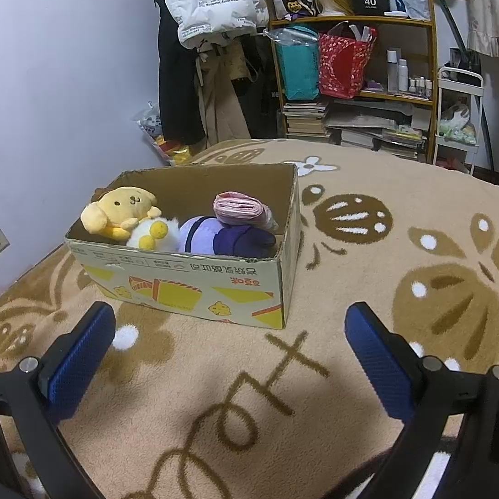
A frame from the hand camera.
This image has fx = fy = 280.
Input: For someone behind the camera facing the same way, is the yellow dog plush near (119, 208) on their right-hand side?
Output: no
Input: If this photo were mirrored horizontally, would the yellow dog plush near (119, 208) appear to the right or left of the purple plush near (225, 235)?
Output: right
